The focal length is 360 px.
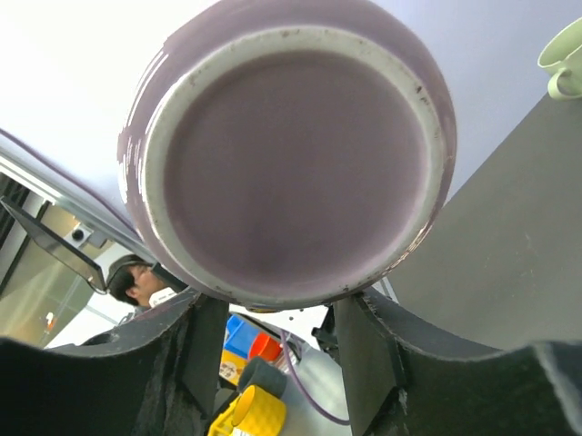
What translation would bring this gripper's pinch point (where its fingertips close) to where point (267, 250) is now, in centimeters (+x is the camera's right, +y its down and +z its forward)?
(-0.2, -1.2, -5.3)

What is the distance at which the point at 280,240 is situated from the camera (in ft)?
0.310

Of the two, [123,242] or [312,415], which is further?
[123,242]

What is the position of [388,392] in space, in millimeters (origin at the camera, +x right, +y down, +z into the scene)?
(20, 35, 71)

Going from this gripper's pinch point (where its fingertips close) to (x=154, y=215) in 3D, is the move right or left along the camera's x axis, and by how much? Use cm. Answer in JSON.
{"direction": "left", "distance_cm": 2.9}

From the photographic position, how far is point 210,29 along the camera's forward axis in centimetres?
7.2

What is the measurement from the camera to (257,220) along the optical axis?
0.092 meters

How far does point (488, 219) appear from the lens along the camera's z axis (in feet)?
1.888

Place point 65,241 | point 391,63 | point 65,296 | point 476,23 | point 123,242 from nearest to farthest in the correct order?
1. point 391,63
2. point 476,23
3. point 65,241
4. point 123,242
5. point 65,296

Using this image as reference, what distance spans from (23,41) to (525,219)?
92.5 centimetres

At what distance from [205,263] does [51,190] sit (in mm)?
834

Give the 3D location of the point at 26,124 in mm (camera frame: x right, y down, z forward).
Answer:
(-552, -201, 736)

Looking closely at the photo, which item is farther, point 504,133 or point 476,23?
point 504,133

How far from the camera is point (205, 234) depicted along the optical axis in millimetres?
92

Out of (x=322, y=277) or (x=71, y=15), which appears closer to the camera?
(x=322, y=277)

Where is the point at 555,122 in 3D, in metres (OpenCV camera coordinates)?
(0.430, -0.161, 0.572)

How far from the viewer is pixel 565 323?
1.223 feet

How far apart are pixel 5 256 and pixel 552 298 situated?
159.49 inches

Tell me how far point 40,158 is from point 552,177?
95.7cm

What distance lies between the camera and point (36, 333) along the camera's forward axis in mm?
3356

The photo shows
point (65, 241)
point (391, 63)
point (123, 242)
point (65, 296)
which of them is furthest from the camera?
point (65, 296)

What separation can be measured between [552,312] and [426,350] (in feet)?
1.409

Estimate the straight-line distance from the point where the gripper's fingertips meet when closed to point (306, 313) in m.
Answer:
0.381

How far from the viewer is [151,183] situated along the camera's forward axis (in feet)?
0.268

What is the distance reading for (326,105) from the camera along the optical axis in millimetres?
81

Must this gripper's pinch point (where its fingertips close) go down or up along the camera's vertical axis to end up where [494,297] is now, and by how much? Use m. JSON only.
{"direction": "down", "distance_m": 0.082}

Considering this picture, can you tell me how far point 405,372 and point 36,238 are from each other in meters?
0.858
